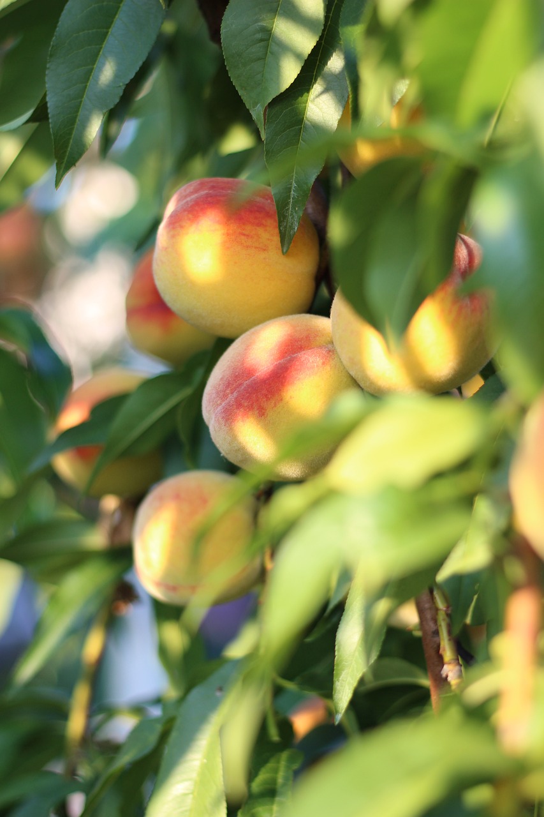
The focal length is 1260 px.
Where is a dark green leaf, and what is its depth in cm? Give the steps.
Location: (71, 609)
Edges: (12, 683), (115, 554)
Span in the image = √((115 - 12)² + (683 - 554)²) = 165 px
Physical span ≈ 8.4 cm
Depth = focal length · physical span / span in the image = 1260 · 8.4 / 165 = 64.1 cm
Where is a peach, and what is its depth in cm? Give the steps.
Location: (231, 257)
Edges: (162, 219), (311, 301)
Span in the image = √((311 - 162)² + (301 - 219)²) = 170 px
Physical span ≈ 6.8 cm
Depth = focal length · physical span / span in the image = 1260 · 6.8 / 170 = 50.4 cm
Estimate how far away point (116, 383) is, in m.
0.694
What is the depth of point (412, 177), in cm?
35.3
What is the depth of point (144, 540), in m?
0.586
